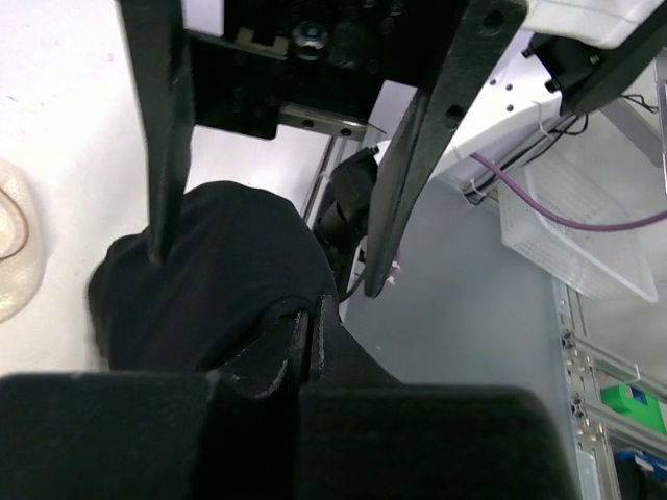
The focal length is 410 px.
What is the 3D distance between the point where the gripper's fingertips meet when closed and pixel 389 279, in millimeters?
465

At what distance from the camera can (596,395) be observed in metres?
0.690

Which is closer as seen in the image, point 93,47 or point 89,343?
point 89,343

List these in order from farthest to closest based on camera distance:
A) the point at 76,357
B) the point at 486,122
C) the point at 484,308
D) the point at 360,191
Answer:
the point at 484,308, the point at 360,191, the point at 486,122, the point at 76,357

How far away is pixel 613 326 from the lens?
1.014 m

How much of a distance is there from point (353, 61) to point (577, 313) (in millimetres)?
808

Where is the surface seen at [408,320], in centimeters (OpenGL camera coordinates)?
(11.0, -9.8, -59.2)

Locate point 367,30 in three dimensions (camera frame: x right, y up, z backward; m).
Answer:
(0.013, 0.084, -0.154)

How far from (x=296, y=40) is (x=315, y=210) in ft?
1.459

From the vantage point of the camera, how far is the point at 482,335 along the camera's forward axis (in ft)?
2.108

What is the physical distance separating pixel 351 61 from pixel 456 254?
1.932 ft

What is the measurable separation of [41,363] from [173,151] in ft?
1.073

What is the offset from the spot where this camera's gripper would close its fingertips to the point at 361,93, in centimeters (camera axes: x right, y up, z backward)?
(1.9, 8.9, -3.4)

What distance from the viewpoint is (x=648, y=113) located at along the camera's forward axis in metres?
0.619

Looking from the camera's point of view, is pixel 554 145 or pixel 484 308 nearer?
pixel 484 308

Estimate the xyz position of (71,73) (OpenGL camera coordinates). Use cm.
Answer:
(-34.4, 23.7, -53.2)

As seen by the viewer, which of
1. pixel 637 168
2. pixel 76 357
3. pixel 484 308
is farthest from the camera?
pixel 637 168

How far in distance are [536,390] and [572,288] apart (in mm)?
285

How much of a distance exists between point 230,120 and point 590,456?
2.342ft

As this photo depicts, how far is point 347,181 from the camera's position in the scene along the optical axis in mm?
482

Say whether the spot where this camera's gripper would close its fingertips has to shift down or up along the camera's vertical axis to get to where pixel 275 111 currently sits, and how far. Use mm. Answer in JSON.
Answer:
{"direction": "up", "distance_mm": 83}

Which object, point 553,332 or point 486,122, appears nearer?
point 486,122

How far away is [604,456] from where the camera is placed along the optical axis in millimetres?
624

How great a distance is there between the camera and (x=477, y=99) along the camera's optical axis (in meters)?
0.426

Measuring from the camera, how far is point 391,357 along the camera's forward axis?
54.8cm

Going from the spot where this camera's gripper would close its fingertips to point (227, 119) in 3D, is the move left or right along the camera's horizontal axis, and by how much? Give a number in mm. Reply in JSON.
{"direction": "left", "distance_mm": 44}

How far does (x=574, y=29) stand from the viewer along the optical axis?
322mm
